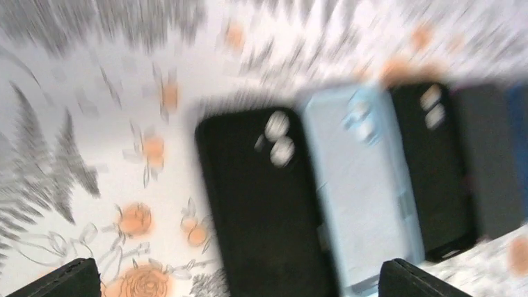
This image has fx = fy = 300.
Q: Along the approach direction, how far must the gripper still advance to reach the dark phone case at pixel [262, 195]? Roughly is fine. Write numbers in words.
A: ten centimetres
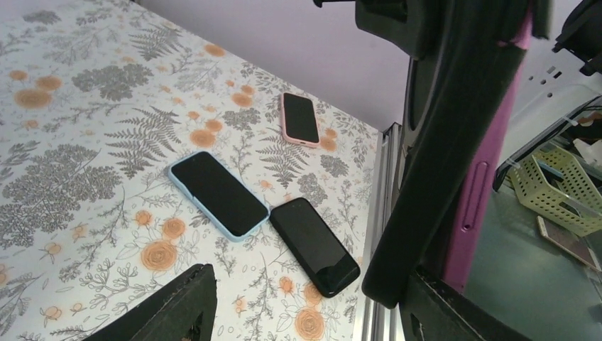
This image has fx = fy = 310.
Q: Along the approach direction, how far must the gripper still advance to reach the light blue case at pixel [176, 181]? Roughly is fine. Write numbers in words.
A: thirty-one centimetres
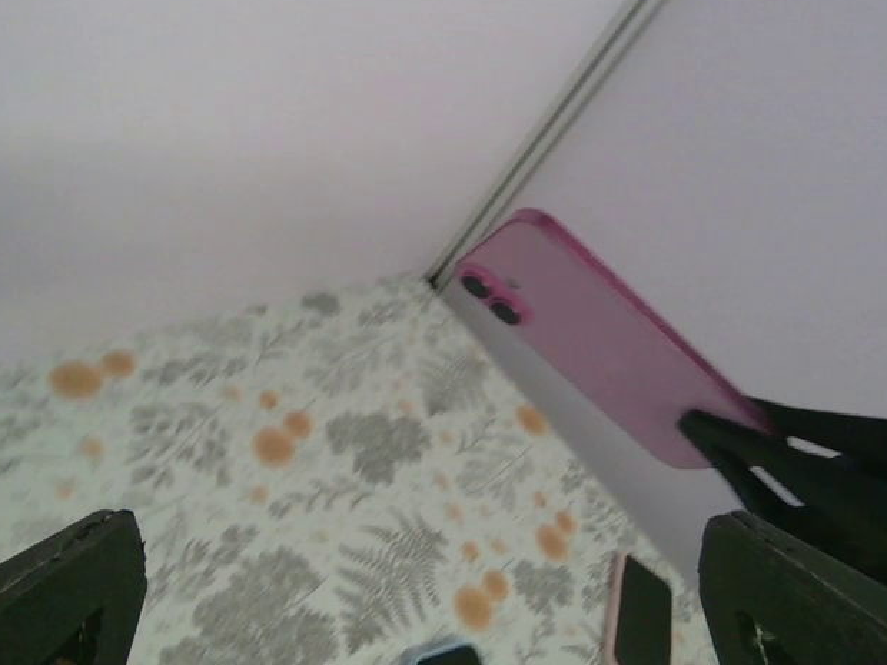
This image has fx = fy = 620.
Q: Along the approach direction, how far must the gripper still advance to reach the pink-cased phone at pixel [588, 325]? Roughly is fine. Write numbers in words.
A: fifteen centimetres
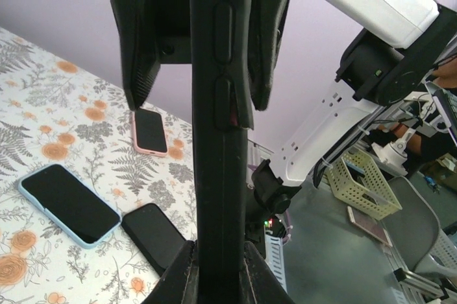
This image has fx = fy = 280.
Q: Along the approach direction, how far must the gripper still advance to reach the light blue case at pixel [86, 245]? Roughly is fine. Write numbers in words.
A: twenty-three centimetres
